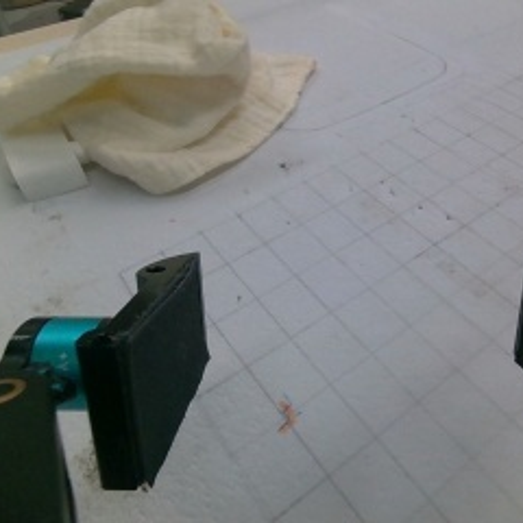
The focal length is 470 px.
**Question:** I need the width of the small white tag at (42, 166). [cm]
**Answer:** 3.3 cm.

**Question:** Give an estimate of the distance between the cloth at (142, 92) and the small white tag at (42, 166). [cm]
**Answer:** 6.1 cm.

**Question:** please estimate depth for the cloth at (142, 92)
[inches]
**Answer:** 9.3 in.

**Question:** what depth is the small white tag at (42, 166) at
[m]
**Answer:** 0.230 m.

